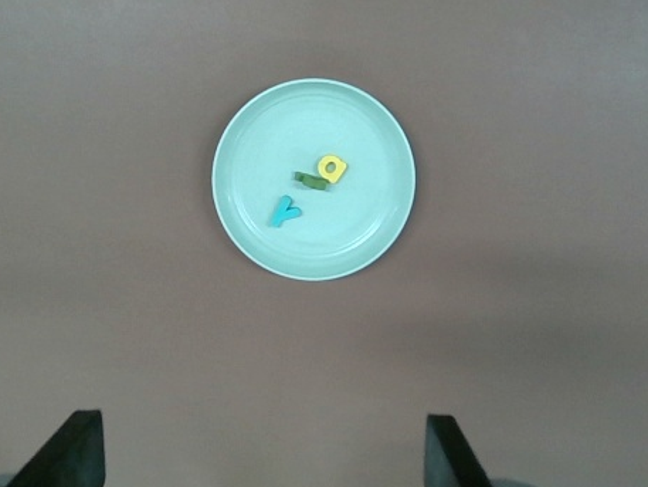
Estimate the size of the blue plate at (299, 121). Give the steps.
Physical size ≈ 19.7 cm
Edge pixels: (213, 180), (414, 180)
Apparent size = 414 − 213 = 201 px
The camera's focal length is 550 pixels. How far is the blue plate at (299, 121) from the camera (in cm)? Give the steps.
Depth = focal length × physical size ÷ apparent size = 550 × 19.7 ÷ 201 = 53.9 cm
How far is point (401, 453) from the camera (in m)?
0.63
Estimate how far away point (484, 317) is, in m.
0.59
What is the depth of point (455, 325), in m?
0.59
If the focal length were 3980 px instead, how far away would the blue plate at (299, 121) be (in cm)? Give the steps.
Depth = focal length × physical size ÷ apparent size = 3980 × 19.7 ÷ 201 = 390.1 cm
